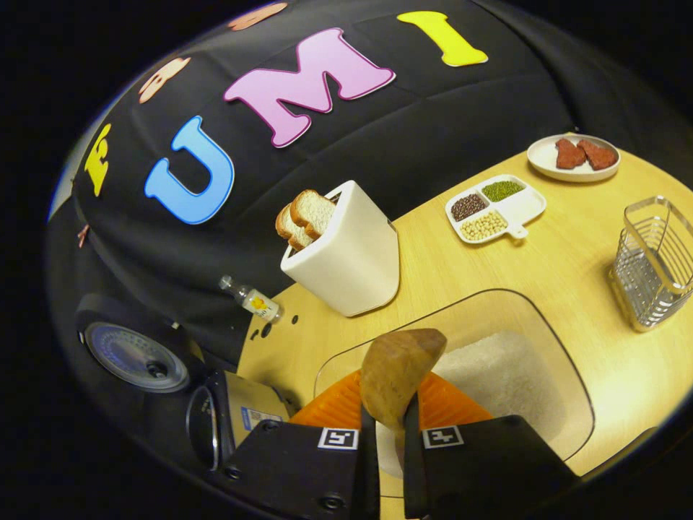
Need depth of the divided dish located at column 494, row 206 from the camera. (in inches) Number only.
13.0
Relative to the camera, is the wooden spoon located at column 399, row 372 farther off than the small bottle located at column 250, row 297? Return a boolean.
false
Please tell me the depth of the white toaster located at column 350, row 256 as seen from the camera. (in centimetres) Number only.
32.1
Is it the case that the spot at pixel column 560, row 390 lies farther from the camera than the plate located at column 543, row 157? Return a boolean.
false
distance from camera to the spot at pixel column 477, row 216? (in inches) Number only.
13.8
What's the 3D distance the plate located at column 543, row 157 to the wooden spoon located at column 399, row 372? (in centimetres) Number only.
54.9
